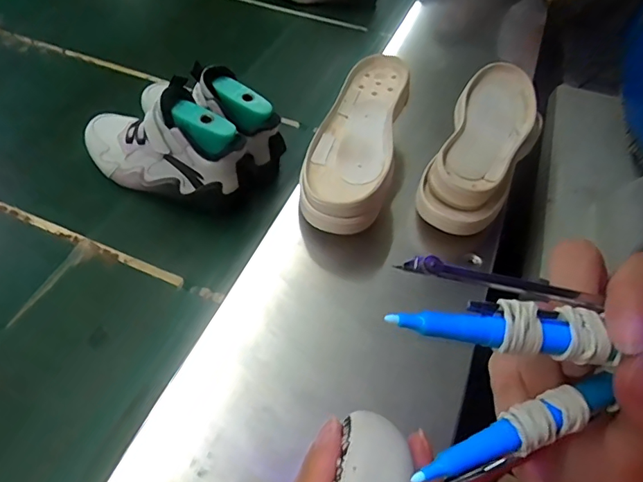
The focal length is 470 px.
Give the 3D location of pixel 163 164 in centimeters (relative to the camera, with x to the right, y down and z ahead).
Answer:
(-18.2, -8.8, 53.4)

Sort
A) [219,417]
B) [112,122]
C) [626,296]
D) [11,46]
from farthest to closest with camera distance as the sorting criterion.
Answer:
[11,46] > [112,122] > [219,417] > [626,296]

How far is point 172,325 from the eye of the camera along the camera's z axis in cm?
46.4

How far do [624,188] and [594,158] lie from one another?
312mm

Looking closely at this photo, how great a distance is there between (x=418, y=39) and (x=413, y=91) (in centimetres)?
42.0

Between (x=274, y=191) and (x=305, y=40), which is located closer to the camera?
(x=274, y=191)

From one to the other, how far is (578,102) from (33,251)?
85.6 centimetres

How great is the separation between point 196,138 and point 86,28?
1.903ft

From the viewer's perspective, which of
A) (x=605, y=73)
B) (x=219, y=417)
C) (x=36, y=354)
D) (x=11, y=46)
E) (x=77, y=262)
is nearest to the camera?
(x=219, y=417)

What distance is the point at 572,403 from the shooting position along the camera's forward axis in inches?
6.38

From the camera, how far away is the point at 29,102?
66.2cm

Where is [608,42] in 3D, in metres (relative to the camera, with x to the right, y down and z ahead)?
(0.542, -0.377, 0.937)

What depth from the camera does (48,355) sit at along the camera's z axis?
42.5cm

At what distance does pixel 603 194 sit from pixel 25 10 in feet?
3.362

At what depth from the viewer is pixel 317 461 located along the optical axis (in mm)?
165

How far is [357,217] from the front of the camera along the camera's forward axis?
1.612 feet

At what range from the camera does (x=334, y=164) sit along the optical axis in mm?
528

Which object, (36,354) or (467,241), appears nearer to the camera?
(36,354)

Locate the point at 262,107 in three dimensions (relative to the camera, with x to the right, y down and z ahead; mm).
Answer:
(-66, -149, 524)

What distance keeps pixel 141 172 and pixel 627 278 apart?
0.504 m

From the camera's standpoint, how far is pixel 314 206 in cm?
49.0

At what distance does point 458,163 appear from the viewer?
0.529m

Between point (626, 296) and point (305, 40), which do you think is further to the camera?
point (305, 40)
